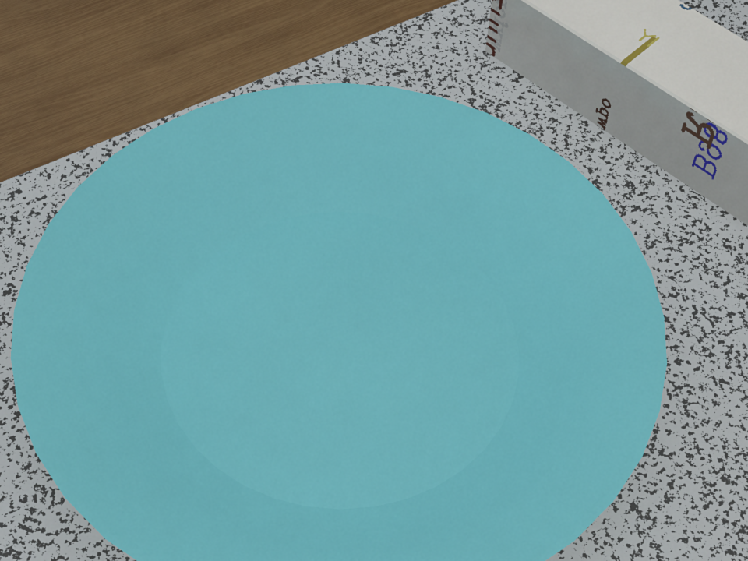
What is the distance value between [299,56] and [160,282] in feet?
3.684

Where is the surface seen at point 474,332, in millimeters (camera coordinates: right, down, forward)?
(33, 17, 451)

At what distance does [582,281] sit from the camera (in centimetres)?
45.1

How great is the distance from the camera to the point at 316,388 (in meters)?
0.436

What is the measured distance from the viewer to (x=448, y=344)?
1.469 feet

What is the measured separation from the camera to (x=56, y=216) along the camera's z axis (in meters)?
0.449

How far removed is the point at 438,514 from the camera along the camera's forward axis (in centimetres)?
40.6

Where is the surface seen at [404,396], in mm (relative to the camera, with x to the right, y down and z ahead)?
(10, 37, 435)

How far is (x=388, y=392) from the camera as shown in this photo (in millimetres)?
436

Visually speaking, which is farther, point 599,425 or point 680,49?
point 680,49

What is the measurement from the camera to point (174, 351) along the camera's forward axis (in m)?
0.442

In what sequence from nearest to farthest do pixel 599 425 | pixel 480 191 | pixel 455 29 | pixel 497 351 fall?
pixel 599 425
pixel 497 351
pixel 480 191
pixel 455 29

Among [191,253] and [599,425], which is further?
[191,253]

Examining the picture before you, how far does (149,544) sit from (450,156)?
6.98 inches

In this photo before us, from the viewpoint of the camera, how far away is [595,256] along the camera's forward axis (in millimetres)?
454

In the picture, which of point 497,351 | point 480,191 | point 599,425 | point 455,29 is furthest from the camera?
point 455,29

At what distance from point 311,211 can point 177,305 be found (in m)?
0.060

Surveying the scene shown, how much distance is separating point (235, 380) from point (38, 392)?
0.203ft

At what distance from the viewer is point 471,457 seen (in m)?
0.422

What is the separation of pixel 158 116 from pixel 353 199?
104.0cm

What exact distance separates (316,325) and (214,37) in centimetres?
116.2

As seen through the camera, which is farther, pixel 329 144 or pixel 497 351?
pixel 329 144

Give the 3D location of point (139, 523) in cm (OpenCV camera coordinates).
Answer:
(-6.6, 6.8, 38.8)
